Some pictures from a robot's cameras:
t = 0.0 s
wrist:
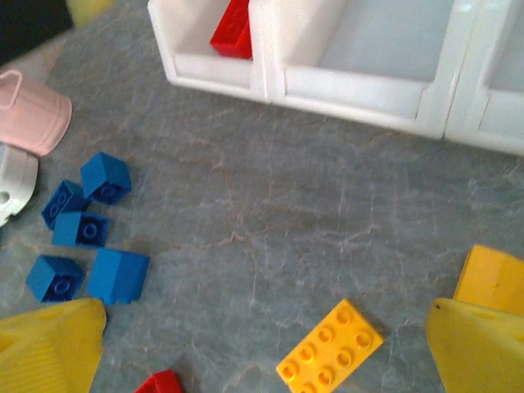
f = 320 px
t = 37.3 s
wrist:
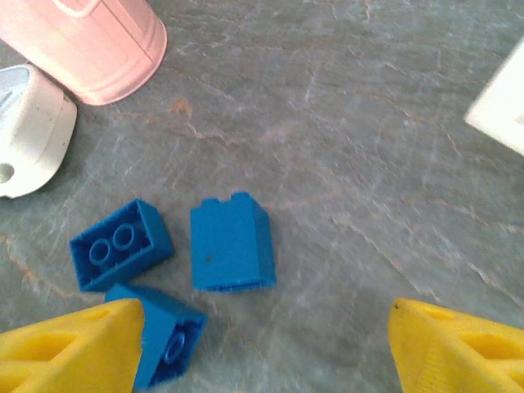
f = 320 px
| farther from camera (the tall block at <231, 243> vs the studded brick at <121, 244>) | the studded brick |
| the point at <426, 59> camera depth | 18.3 centimetres |
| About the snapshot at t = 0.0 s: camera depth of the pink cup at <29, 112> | 38.3 centimetres |
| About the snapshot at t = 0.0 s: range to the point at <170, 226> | 29.0 centimetres |
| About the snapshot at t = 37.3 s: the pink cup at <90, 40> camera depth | 19.7 centimetres |
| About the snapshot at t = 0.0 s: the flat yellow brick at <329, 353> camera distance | 19.0 centimetres |
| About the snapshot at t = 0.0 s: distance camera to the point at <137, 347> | 27.0 centimetres |
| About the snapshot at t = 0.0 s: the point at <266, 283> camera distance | 23.2 centimetres |
